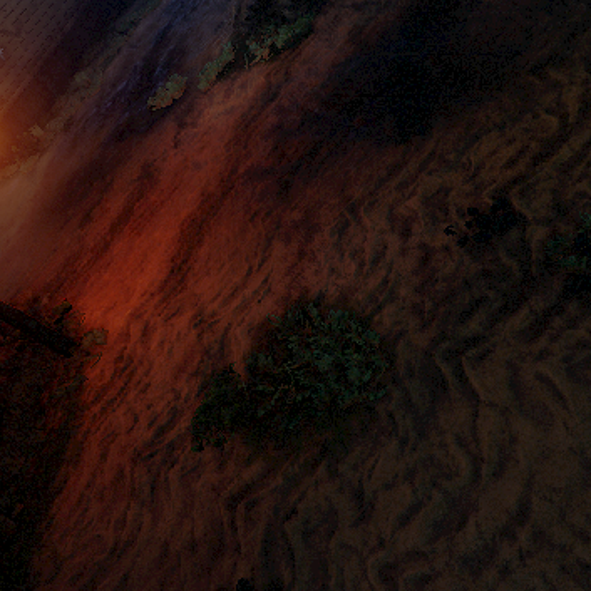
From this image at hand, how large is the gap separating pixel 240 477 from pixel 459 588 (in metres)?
1.82

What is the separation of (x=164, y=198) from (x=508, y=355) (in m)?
5.76

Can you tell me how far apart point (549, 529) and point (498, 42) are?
4.44 m

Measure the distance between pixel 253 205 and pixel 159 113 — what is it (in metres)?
4.91

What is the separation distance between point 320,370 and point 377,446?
76cm

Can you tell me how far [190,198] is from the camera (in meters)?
7.30

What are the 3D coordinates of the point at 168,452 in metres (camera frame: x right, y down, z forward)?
(-1.13, 1.40, 4.83)

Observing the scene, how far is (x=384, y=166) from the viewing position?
16.9ft

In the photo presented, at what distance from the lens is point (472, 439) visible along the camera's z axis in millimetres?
3275

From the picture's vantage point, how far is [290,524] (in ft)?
12.1

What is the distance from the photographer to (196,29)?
11641mm

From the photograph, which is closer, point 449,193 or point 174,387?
point 449,193

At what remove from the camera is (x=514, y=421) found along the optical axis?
3167 millimetres

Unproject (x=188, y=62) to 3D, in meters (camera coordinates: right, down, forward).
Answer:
(-2.14, -4.68, 10.68)

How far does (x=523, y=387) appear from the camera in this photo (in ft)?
10.7

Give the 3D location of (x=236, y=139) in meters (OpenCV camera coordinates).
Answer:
(-0.81, -2.17, 7.41)

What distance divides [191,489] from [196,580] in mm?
697

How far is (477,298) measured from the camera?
3745 mm

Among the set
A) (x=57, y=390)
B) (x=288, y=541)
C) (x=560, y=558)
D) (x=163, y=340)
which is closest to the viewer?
(x=560, y=558)

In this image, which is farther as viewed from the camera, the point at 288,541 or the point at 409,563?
the point at 288,541

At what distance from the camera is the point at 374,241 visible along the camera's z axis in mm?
4658

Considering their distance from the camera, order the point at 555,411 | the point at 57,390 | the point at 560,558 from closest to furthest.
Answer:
the point at 560,558 < the point at 555,411 < the point at 57,390

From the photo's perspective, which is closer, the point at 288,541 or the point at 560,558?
the point at 560,558
